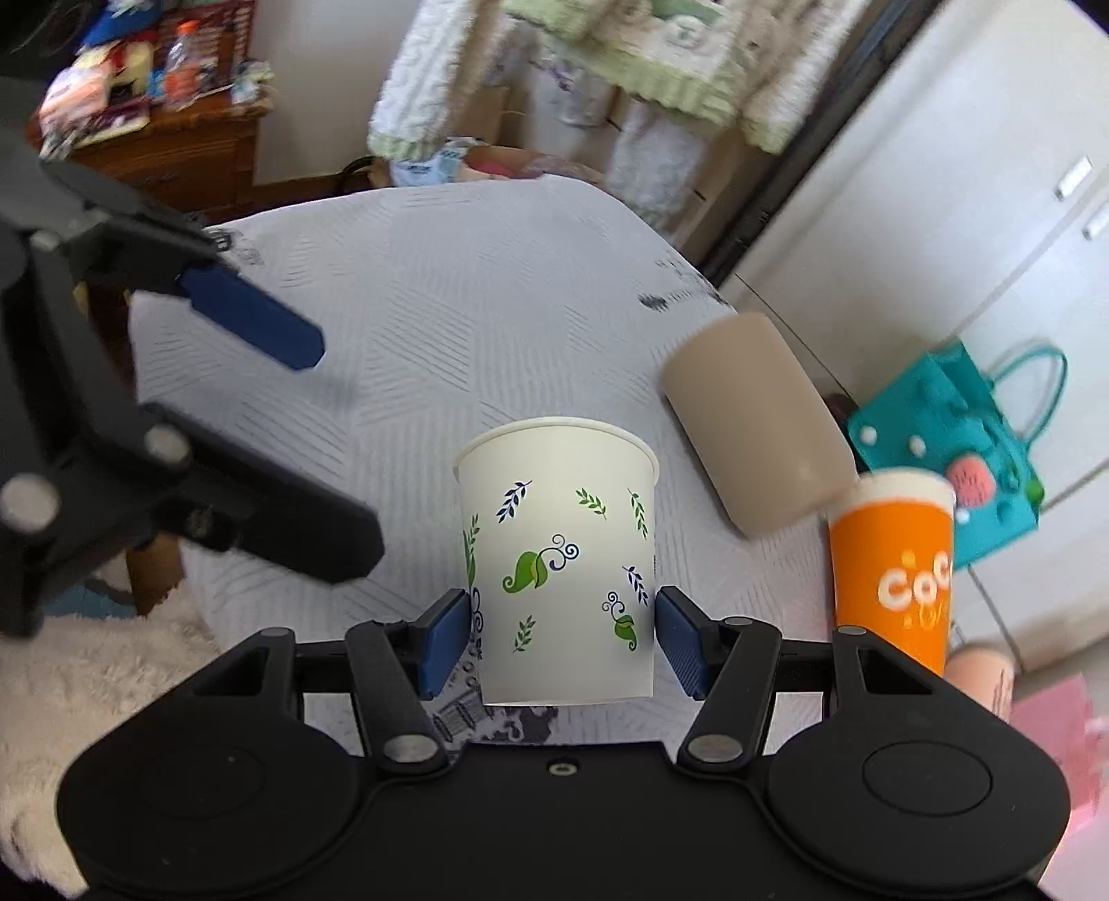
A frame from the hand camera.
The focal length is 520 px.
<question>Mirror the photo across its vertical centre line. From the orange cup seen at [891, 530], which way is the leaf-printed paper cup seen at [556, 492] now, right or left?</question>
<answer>Right</answer>
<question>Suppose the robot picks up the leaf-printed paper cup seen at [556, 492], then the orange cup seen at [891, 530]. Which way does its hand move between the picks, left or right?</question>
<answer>Right</answer>
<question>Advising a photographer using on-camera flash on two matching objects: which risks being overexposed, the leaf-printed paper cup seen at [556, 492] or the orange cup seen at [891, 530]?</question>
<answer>The leaf-printed paper cup</answer>
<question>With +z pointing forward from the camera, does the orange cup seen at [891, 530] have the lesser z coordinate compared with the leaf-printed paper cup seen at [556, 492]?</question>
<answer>No</answer>
